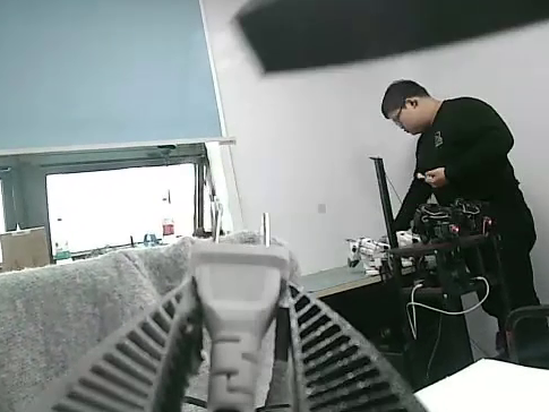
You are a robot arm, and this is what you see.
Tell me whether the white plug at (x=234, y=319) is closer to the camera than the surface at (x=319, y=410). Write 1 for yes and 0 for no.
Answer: 0
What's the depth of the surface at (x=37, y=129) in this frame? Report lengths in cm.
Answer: Approximately 154.8 cm
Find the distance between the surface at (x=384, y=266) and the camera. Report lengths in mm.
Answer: Approximately 1938 mm
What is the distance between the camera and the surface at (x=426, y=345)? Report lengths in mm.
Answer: Approximately 1859 mm
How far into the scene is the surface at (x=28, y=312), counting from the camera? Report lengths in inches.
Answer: Approximately 13.0 in
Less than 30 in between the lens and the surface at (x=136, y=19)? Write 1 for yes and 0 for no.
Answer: 0
